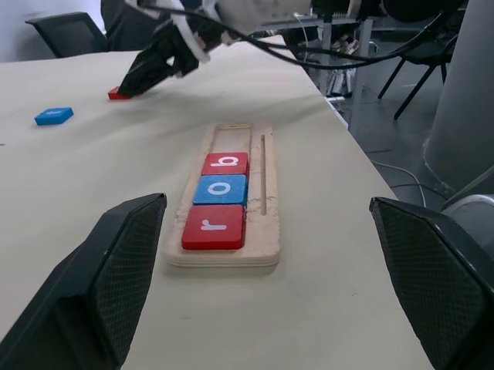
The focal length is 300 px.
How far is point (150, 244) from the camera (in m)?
0.088
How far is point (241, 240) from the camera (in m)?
0.156
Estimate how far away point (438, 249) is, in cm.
6.8
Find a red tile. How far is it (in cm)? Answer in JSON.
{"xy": [214, 227], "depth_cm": 16.4}
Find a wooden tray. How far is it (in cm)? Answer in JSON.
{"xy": [252, 139], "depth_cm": 25.9}
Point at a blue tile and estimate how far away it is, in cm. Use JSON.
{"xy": [221, 189], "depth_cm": 19.2}
